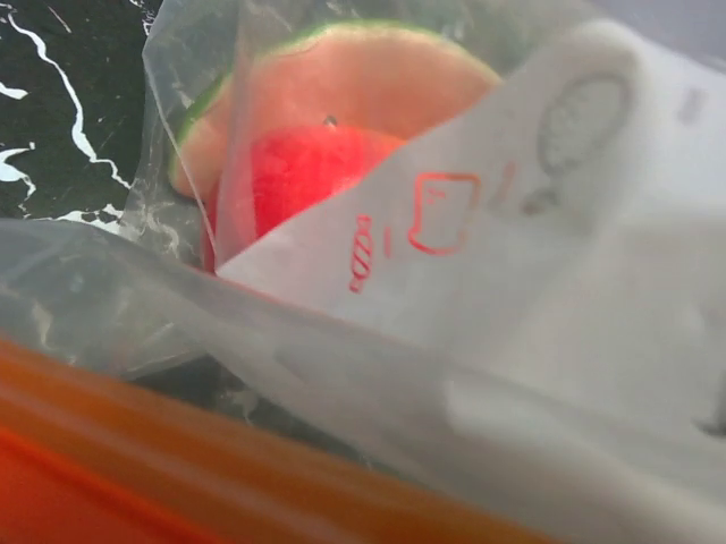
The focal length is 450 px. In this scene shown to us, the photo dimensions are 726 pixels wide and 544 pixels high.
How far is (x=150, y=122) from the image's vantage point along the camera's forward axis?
0.166 m

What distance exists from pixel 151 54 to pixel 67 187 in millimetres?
66

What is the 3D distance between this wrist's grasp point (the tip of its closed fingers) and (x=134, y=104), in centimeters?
11.7

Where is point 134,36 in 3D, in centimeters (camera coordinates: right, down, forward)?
(-8.7, -9.4, 17.3)

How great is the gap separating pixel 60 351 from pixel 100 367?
0.040ft

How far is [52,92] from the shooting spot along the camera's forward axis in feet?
0.504

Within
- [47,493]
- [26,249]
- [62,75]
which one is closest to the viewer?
[47,493]

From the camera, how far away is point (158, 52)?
176mm

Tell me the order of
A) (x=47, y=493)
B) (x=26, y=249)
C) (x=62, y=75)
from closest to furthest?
(x=47, y=493) < (x=26, y=249) < (x=62, y=75)

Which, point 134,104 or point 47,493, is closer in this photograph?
point 47,493

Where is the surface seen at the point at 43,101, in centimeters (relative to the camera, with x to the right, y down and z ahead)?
(-10.7, -6.0, 15.2)

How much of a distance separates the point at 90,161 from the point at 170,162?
0.026 meters

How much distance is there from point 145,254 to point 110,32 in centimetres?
9.2

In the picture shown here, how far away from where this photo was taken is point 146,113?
16.7 centimetres

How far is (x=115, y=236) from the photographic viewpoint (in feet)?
0.490

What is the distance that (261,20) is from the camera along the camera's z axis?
201mm

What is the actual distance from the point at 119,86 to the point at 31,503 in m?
0.151

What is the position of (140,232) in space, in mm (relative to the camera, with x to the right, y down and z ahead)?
(-74, -15, 153)

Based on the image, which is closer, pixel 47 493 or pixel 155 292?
pixel 47 493

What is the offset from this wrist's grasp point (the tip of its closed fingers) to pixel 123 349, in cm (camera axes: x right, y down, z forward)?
(-7.2, 0.5, -0.9)

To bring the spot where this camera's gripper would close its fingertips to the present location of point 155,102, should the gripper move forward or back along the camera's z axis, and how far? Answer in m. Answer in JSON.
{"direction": "forward", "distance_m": 0.020}

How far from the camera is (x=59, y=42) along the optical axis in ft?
0.524

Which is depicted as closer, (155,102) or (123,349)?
(123,349)

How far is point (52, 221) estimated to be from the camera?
0.142 m

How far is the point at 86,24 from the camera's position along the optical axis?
166 mm

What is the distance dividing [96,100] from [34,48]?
0.086ft
